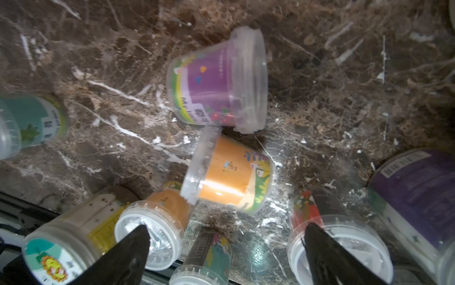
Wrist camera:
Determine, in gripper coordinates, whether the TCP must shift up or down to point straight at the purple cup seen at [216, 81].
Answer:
Up.
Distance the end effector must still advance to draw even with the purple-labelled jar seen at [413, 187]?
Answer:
3.3 cm.
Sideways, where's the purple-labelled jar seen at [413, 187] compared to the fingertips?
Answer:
14.2 cm right.
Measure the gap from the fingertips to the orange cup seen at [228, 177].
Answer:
3.8 cm.
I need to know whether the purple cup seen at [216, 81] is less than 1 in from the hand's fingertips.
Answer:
No.
